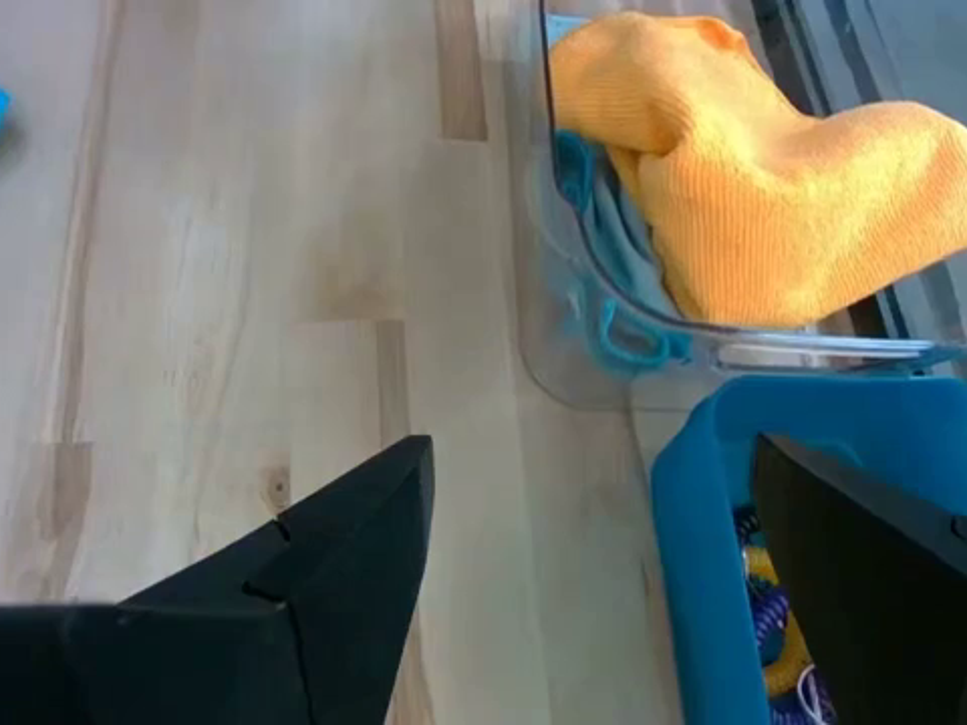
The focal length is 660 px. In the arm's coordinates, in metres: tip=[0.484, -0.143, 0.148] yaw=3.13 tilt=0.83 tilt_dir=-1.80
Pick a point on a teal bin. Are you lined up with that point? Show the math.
Teal bin: at (931, 440)
Going straight down, the gripper lands at: (479, 580)
Offset right in the image ≈ 0.178 m
Offset up in the image ≈ 0.056 m
Image right, in the arm's axes = (cos(yaw), sin(yaw)) = (cos(3.13), sin(3.13)) = (-1.000, 0.012)
Image up, in the arm's axes = (-sin(yaw), cos(yaw)) = (-0.012, -1.000)
Move = offset right × image right + offset up × image up = 0.178 × (-1.000, 0.012) + 0.056 × (-0.012, -1.000) = (-0.179, -0.054) m
New position = tip + move = (0.484, -0.143) + (-0.179, -0.054) = (0.305, -0.197) m
Distance to move = √((-0.179)² + (-0.054)²) = 0.187 m
Lined up (within 0.02 m)? 0.187 ≥ 0.02, so no
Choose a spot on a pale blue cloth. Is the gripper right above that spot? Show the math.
Pale blue cloth: at (609, 262)
Going straight down, the gripper lands at: (479, 580)
Offset right in the image ≈ 0.033 m
Offset up in the image ≈ 0.103 m
Image right, in the arm's axes = (cos(yaw), sin(yaw)) = (cos(3.13), sin(3.13)) = (-1.000, 0.012)
Image up, in the arm's axes = (-sin(yaw), cos(yaw)) = (-0.012, -1.000)
Move = offset right × image right + offset up × image up = 0.033 × (-1.000, 0.012) + 0.103 × (-0.012, -1.000) = (-0.034, -0.103) m
New position = tip + move = (0.484, -0.143) + (-0.034, -0.103) = (0.450, -0.246) m
Distance to move = √((-0.034)² + (-0.103)²) = 0.108 m
Lined up (within 0.02 m)? 0.108 ≥ 0.02, so no
